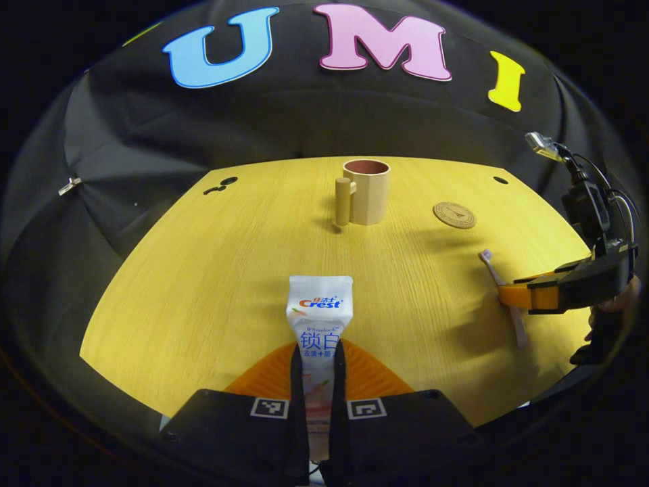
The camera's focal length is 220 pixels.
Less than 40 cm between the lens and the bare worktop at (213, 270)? Yes.
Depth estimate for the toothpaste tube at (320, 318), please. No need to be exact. 13 cm.
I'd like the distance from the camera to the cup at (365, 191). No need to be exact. 32 cm.
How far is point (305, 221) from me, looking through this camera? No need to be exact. 37 cm.
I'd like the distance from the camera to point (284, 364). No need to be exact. 10 cm.
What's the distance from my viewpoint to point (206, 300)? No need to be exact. 25 cm.
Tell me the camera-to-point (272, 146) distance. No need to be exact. 58 cm.
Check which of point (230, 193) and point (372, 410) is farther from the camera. Point (230, 193).
